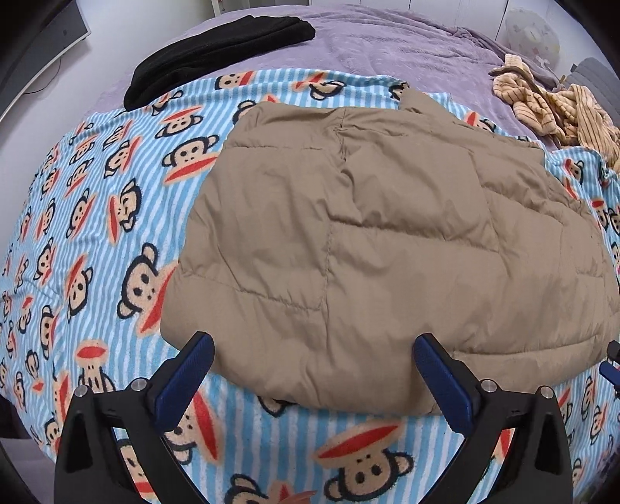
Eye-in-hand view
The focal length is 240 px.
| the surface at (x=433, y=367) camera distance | 0.09m |
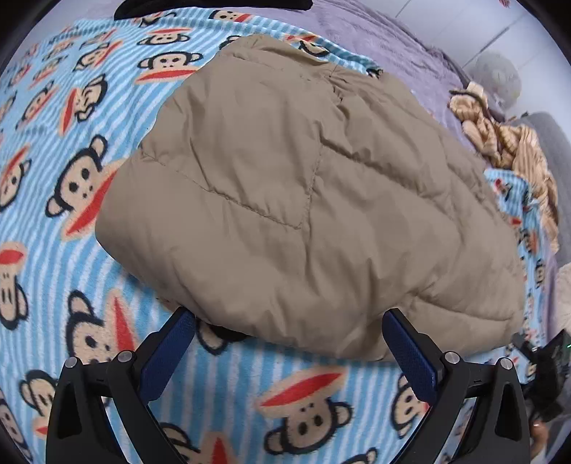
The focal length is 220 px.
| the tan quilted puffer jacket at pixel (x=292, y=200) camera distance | 0.12m |
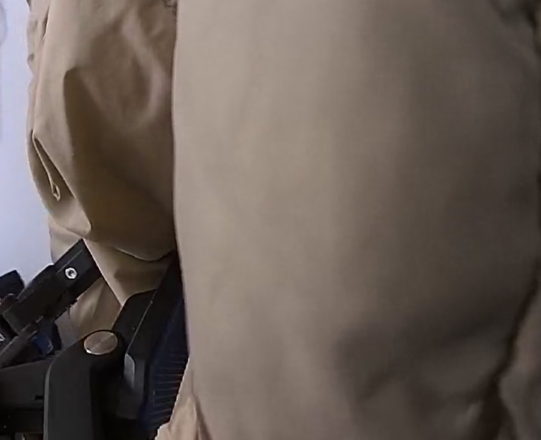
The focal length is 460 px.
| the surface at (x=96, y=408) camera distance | 0.07m |
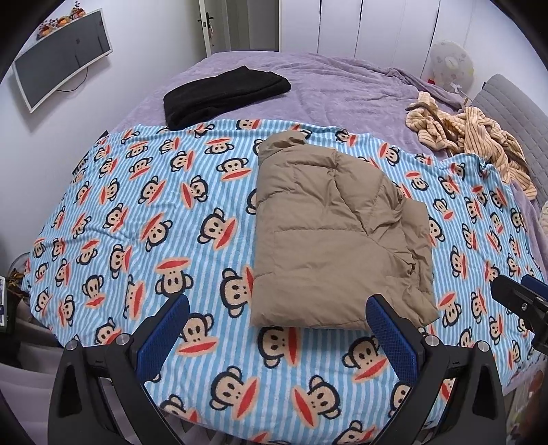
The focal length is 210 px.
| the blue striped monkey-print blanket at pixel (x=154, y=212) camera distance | 0.41m |
